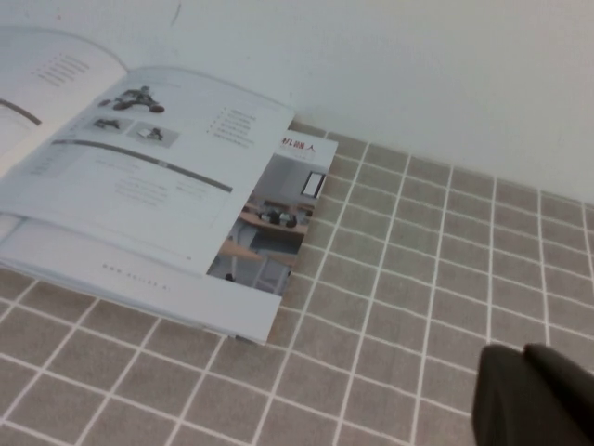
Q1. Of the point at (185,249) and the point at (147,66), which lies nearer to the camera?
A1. The point at (185,249) is nearer.

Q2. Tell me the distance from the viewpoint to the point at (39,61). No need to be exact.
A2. Around 61 centimetres.

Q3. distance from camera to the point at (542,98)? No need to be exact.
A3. Roughly 56 centimetres.

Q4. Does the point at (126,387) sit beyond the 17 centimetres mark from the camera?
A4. Yes

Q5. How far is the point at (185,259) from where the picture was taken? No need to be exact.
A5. The depth is 44 centimetres.

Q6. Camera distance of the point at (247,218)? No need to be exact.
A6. I'd say 49 centimetres.

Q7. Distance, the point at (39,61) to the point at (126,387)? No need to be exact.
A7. 41 centimetres

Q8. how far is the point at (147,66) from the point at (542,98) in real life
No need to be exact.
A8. About 43 centimetres.

